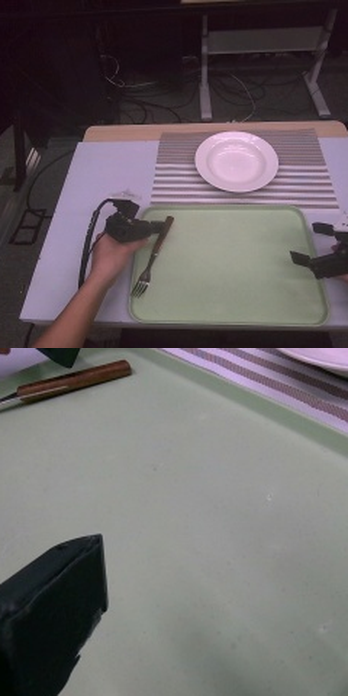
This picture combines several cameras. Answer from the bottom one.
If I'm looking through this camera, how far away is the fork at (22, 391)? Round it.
31 centimetres.
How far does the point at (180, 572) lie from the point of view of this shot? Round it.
16 centimetres.
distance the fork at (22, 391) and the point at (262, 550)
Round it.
27 centimetres.
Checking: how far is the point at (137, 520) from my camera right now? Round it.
19 centimetres.
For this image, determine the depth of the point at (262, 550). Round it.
16 centimetres.
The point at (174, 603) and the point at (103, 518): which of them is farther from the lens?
The point at (103, 518).
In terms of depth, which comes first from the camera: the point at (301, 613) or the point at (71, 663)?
The point at (71, 663).
